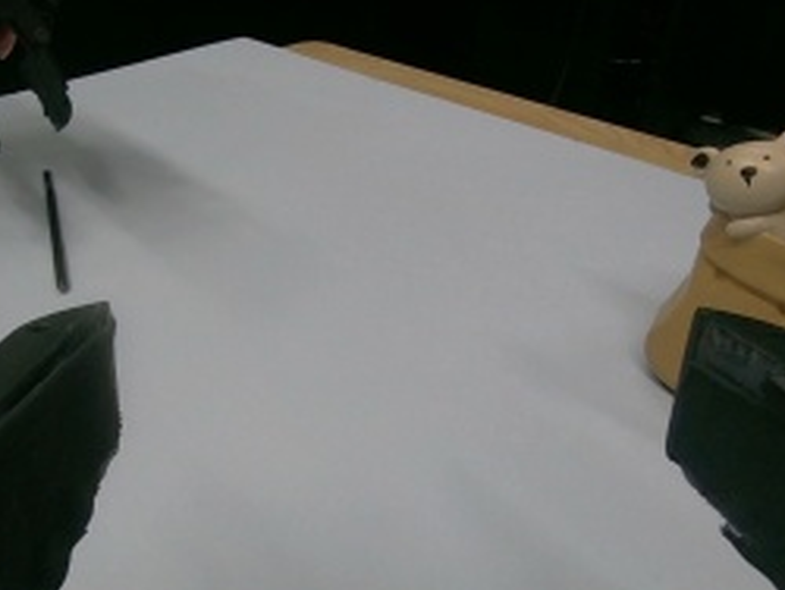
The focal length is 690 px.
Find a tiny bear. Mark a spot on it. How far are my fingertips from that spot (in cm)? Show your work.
Where the fingertips would meet: at (379, 349), depth ≈ 11.2 cm
Tiny bear: at (755, 174), depth ≈ 21.5 cm
Ahead = object depth − fingertip depth = 21.5 − 11.2 = 10.3 cm
Right of the fingertips ≈ 12.7 cm
Down from the fingertips ≈ -5.0 cm
Distance = √(ahead² + right² + down²) = √(10.3² + 12.7² + (-5.0)²) = 17.1 cm
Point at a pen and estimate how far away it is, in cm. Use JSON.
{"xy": [51, 196], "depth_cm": 42.0}
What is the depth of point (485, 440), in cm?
25.7
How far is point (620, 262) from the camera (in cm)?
35.3
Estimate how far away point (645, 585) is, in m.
0.207
